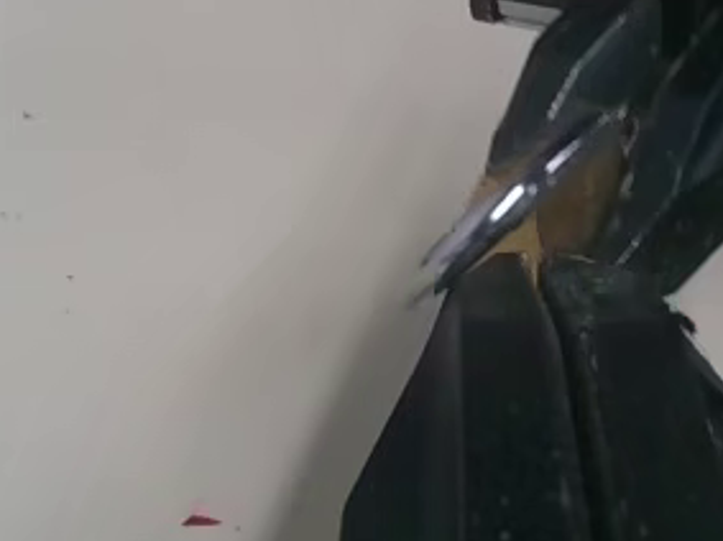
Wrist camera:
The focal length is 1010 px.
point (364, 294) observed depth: 10 inches.
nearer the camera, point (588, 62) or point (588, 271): Point (588, 271).
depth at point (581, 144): 5 inches.
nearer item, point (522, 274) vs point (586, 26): Point (522, 274).
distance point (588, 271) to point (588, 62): 2 inches.
